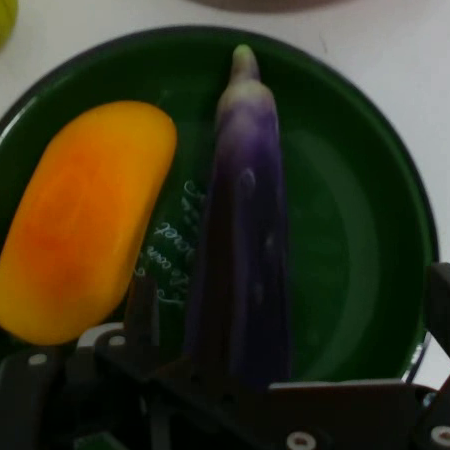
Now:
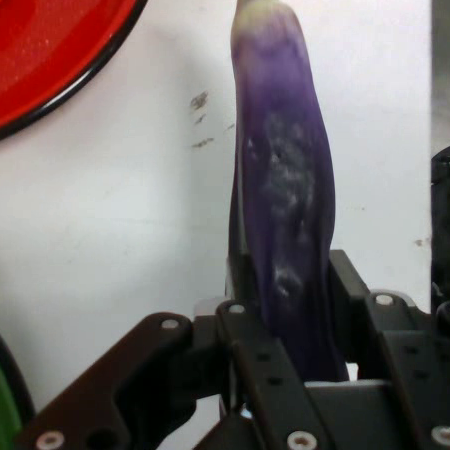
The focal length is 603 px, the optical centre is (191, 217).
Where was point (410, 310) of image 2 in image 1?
on the gripper
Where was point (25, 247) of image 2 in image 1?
[384, 73]
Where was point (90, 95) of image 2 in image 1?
out of view
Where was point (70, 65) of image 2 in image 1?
out of view
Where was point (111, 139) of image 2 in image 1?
out of view
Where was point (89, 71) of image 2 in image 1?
out of view
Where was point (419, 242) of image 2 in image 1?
out of view
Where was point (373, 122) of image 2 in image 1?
out of view
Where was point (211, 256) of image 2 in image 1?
out of view
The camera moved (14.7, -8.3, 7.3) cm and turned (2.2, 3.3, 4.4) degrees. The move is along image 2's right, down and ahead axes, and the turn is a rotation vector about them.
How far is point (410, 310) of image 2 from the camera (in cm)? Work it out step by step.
Same point in image 1: it moves with the camera, so can't triangulate
Depth ≈ 14.5 cm
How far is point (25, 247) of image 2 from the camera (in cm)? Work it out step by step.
Same point in image 1: (384, 73)
Lens distortion: small
Without the rotation = (384, 73) rotated by (-2.2, -3.3, -4.4) degrees = (335, 87)
Disparity in x = 335 - 25 = 310 px
Pixels from centre = 335 - 191 = 144 px
Depth = (focal length × move right - pixels from centre × move ahead) / disparity = (603 × 14.7 - 144 × 7.3) / 310 = (8864.1 - 1051.2) / 310 = 7812.9 / 310 = 25.2 cm
